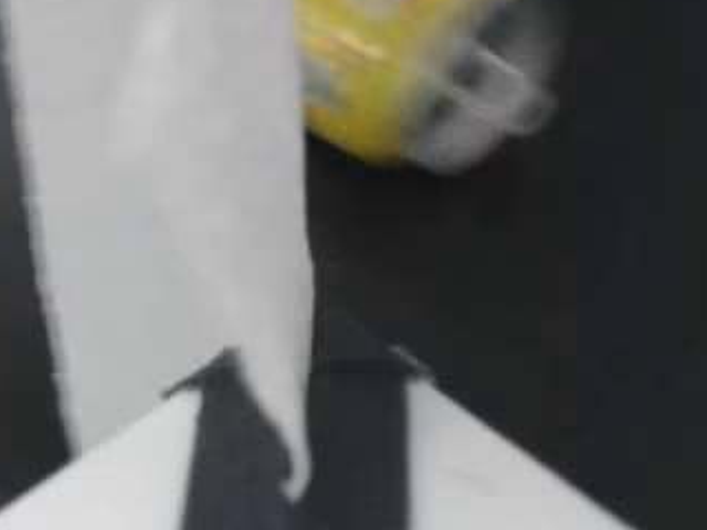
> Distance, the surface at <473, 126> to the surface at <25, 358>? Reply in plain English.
Close to 0.131 metres.
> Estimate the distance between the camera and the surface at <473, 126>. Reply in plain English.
It's roughly 0.373 metres from the lens.
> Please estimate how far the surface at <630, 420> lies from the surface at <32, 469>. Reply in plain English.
~0.144 metres
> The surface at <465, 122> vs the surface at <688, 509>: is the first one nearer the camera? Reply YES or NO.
NO
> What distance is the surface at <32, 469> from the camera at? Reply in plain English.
Close to 0.340 metres.
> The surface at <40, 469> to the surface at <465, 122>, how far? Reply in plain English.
About 0.140 metres apart.
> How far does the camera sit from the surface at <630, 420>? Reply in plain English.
0.325 metres or so.
